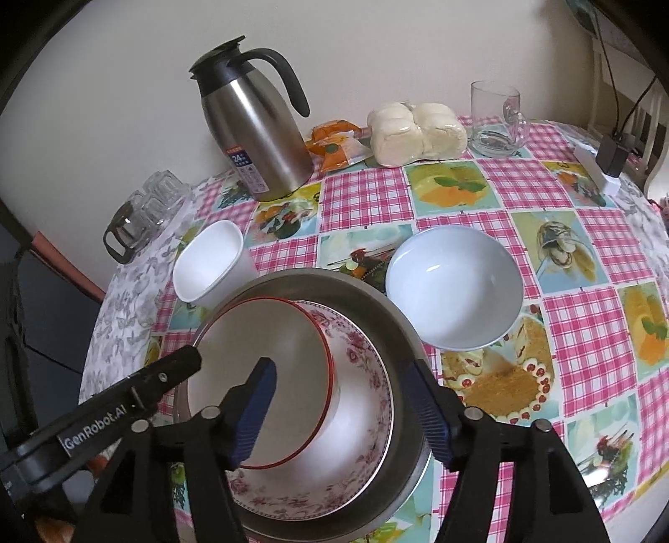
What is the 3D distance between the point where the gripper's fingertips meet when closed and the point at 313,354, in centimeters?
2.2

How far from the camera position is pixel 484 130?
29.2 cm

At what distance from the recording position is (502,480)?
139 millimetres

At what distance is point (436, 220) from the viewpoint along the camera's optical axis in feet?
0.932

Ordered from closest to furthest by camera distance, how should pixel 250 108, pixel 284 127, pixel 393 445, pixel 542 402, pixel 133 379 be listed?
pixel 133 379 < pixel 393 445 < pixel 542 402 < pixel 250 108 < pixel 284 127

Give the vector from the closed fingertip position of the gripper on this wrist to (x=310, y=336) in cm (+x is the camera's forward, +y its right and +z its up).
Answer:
(2.0, -1.8, 1.2)

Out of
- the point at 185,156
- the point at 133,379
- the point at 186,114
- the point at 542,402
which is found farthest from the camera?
the point at 185,156

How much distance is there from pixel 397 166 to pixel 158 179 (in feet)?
1.786

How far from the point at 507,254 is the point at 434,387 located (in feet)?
0.518

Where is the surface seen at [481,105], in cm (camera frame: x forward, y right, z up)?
(25.7, 20.9, 27.9)

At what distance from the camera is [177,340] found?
1.023 ft

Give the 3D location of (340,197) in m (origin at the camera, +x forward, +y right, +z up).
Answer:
(0.347, 0.002, 0.138)

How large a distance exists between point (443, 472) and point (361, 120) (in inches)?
23.28

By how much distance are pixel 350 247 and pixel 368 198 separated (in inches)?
3.27

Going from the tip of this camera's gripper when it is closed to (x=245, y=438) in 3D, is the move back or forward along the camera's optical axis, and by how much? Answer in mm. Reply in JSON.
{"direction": "back", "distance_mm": 58}

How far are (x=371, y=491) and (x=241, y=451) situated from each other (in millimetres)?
107

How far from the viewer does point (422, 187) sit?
311 mm

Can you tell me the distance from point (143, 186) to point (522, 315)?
2.727 feet

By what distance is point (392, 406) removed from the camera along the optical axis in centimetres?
14.9

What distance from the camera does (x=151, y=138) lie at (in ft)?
1.423

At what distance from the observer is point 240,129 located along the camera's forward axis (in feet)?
0.944

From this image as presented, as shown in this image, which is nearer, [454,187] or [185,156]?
[454,187]

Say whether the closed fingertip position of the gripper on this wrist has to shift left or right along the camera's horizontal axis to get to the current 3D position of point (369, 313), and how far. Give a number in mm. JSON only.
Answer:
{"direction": "right", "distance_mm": 21}

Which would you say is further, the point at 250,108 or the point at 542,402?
the point at 250,108

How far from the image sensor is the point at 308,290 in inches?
8.58

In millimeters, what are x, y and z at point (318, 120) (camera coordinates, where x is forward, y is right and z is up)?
(452, -43, 366)

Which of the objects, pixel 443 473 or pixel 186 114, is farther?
pixel 186 114
